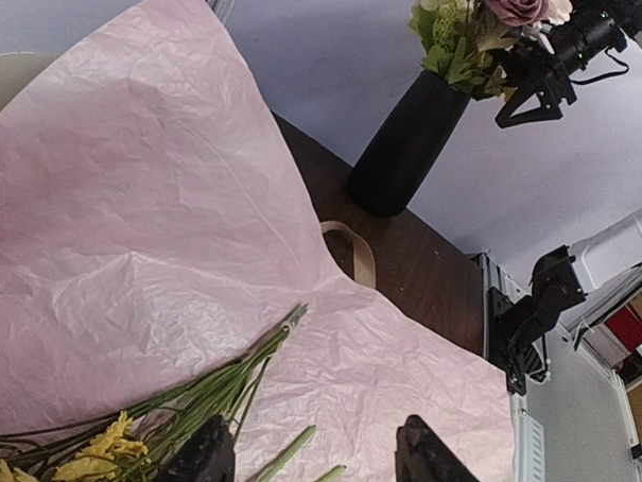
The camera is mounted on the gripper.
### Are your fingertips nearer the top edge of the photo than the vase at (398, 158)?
No.

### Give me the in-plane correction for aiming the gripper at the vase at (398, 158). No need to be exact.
112 mm right, then 6 mm up.

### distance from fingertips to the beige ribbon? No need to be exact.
About 332 mm.

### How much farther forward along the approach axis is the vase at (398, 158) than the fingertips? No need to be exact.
About 408 mm.

